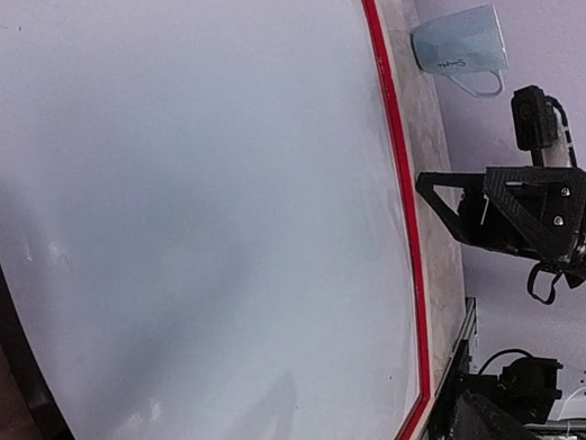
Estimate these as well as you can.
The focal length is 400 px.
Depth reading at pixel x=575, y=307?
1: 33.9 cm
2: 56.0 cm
2

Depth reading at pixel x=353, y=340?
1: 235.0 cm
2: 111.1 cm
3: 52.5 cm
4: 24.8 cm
4

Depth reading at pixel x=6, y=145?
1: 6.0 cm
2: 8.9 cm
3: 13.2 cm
2

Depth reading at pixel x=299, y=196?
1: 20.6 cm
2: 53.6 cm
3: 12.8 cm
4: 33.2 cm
1

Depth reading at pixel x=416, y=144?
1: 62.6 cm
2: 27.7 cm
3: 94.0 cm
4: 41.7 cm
4

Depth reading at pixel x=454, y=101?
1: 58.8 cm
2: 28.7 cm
1

